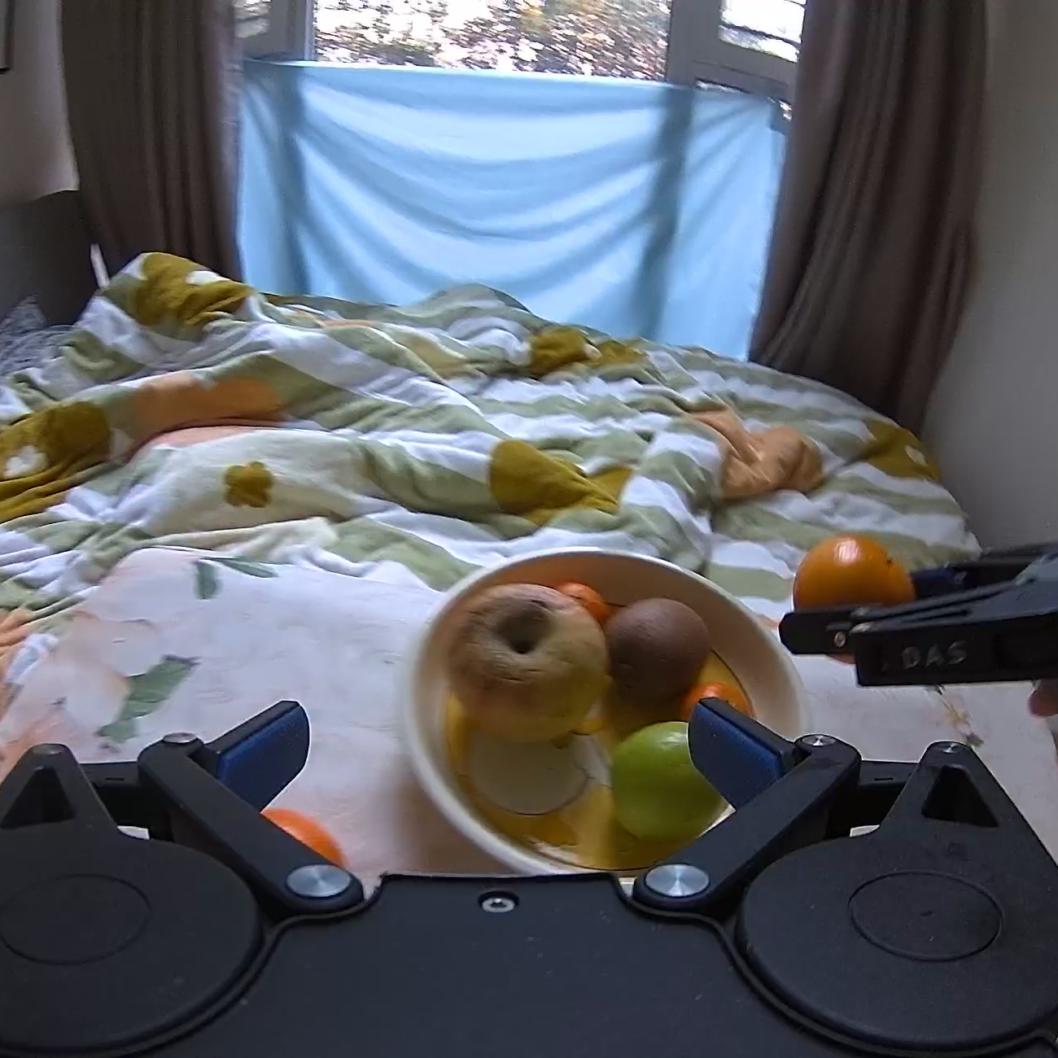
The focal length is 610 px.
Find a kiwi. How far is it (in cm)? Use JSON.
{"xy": [657, 640], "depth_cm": 28.0}
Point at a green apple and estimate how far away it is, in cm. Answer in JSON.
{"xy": [666, 798], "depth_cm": 22.1}
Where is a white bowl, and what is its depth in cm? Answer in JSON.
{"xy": [626, 578], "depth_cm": 33.8}
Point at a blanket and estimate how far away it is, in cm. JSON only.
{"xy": [426, 442], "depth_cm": 74.8}
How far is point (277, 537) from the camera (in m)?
0.656
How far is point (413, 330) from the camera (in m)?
0.991
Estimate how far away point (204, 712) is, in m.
0.281
